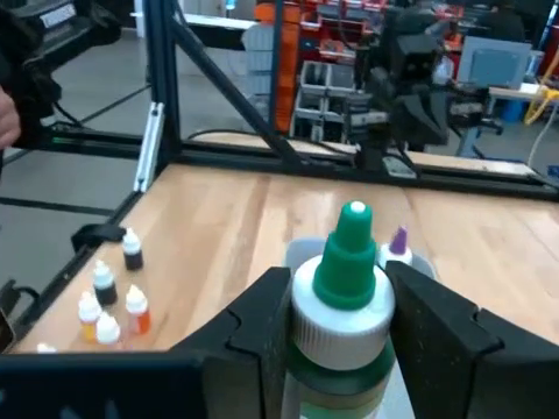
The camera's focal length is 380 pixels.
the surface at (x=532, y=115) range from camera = 2.029m
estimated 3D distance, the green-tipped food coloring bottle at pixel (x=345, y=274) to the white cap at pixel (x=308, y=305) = 0.012m
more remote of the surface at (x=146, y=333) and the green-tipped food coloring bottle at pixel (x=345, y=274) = The surface at (x=146, y=333)
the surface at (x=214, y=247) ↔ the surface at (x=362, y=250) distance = 0.412m
